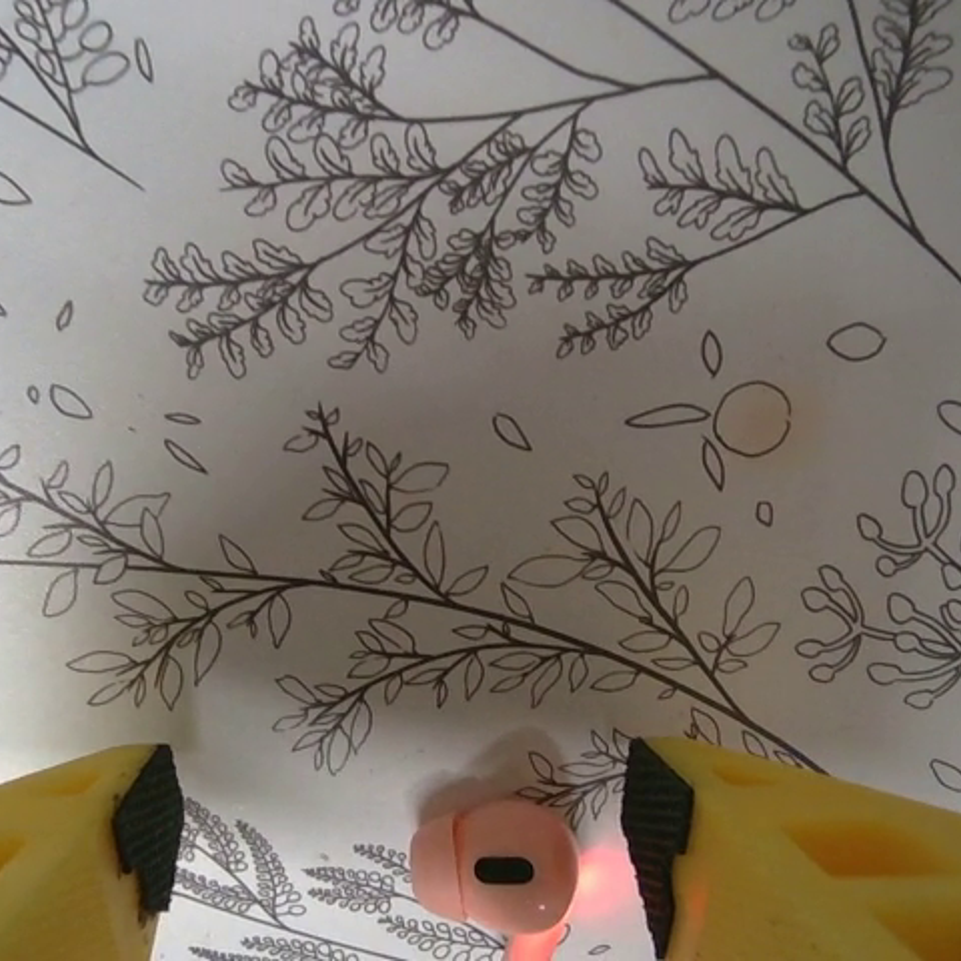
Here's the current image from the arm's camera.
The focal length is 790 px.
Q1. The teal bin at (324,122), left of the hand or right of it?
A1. This image doesn't seem to have a teal bin in it.

